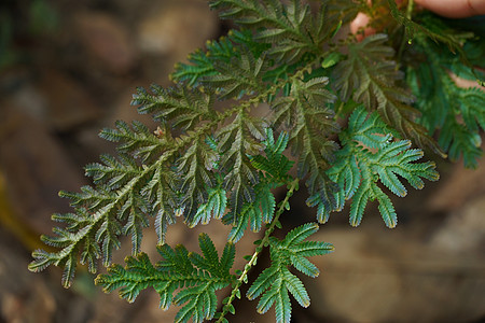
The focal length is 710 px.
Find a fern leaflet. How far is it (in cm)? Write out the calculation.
Pixel: (374, 167)
Edge pixels: (358, 224), (379, 117)
Apparent span = sqrt((379 - 358)**2 + (224 - 117)**2) = 109 px
Real span ~ 4.7 cm
Depth = focal length * real span / apparent span = 710 * 4.7 / 109 = 30.6 cm
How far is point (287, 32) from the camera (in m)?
0.319
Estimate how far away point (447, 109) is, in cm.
35.8
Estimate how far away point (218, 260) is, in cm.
30.4
